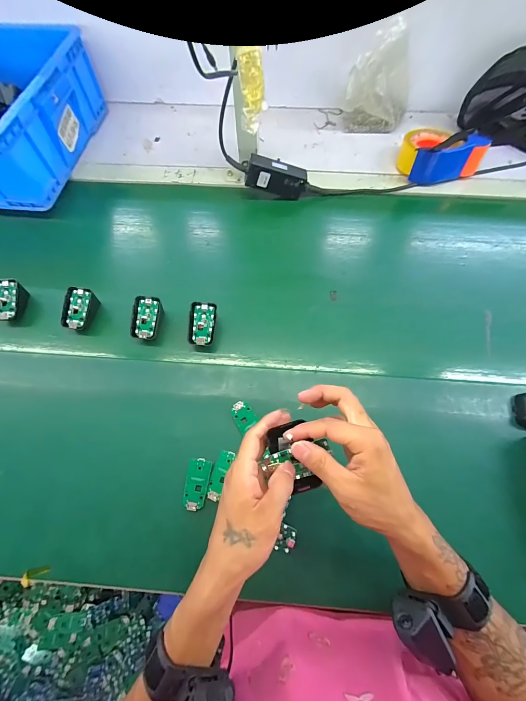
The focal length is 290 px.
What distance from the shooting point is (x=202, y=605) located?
0.766ft

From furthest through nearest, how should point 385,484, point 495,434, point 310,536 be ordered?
1. point 495,434
2. point 310,536
3. point 385,484

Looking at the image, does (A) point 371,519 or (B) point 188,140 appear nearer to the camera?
(A) point 371,519

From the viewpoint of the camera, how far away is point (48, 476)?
421 mm

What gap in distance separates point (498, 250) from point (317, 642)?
67.2cm

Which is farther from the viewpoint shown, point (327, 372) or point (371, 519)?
point (327, 372)

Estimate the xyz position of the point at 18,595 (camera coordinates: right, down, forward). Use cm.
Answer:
(-52.1, 52.4, 62.2)

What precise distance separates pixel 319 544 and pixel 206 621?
17.9 cm

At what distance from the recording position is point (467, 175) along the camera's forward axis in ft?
1.995

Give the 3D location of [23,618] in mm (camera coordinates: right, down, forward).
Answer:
(-488, 546, 593)

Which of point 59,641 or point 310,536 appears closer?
point 310,536

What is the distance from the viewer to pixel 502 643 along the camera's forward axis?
252 mm

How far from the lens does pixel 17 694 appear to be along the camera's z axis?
0.557 meters

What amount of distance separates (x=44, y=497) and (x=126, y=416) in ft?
0.486

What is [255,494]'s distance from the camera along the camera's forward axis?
0.261 m

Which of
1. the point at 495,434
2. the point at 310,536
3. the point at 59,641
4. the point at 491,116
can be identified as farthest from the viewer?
the point at 491,116

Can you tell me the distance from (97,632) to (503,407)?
874mm

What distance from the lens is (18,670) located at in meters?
0.560

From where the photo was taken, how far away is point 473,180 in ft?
2.019

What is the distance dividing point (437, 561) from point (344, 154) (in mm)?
739

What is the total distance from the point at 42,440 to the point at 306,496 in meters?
0.396

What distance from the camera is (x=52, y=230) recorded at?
2.512 feet

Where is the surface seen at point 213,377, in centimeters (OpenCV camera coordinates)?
(-7.8, 4.3, 45.6)
